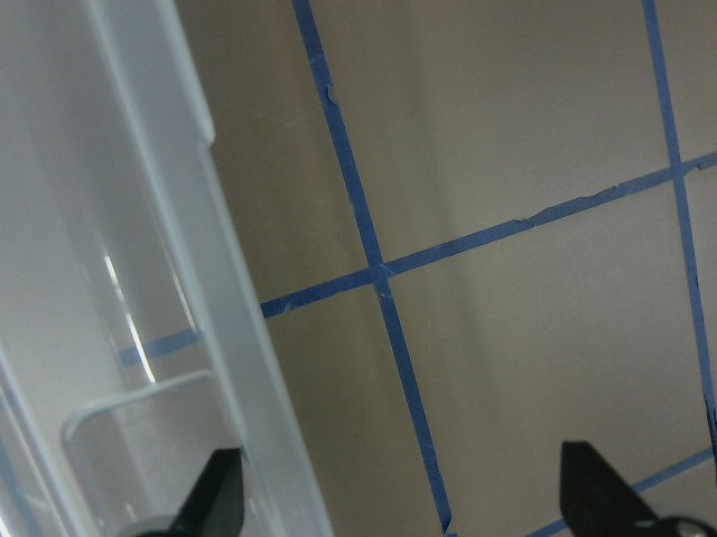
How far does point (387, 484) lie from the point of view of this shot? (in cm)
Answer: 36.4 centimetres
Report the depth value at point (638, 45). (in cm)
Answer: 36.1 centimetres
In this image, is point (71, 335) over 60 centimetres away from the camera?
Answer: No
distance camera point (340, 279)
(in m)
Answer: 0.333 metres
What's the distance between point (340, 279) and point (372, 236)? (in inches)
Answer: 1.4 inches
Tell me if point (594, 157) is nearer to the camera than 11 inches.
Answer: No
